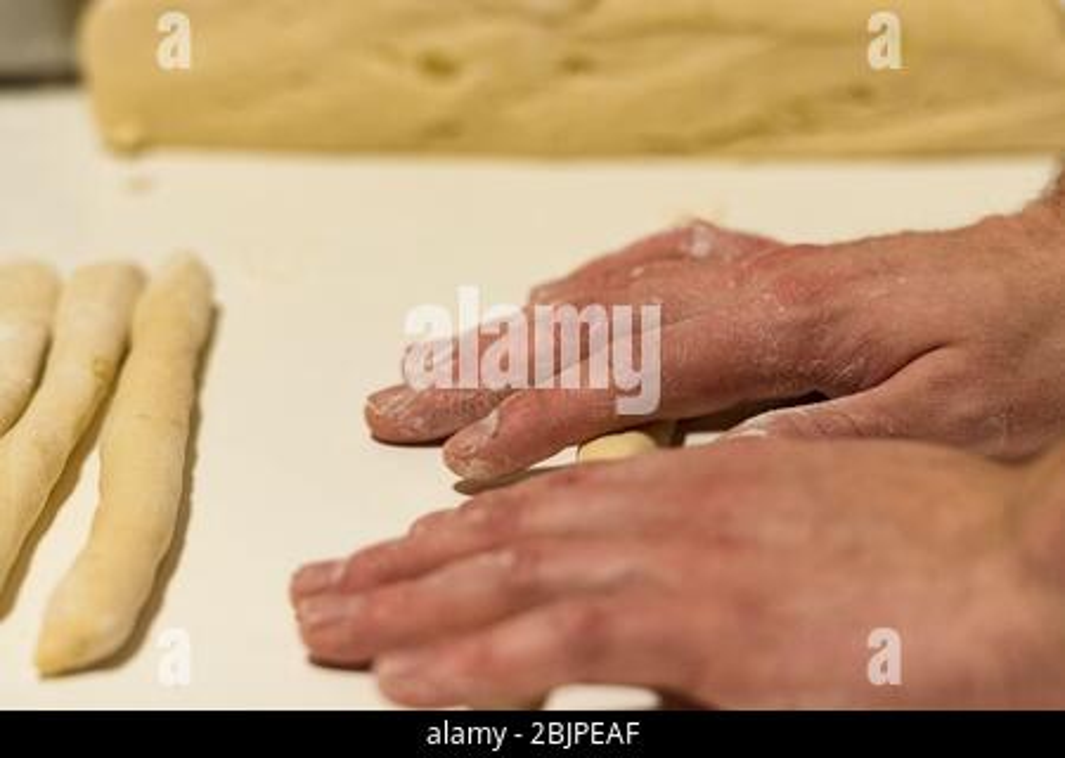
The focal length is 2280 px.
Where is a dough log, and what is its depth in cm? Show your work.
Position in the image: (136, 477)
Endpoints: (79, 666), (192, 259)
Span in the image = √((192 − 79)² + (666 − 259)²) = 422 px
Physical span ≈ 12.0 cm
Depth = focal length × physical span ÷ span in the image = 2280 × 12.0 ÷ 422 = 64.8 cm
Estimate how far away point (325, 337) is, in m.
0.743
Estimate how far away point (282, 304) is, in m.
0.764
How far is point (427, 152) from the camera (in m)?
0.864
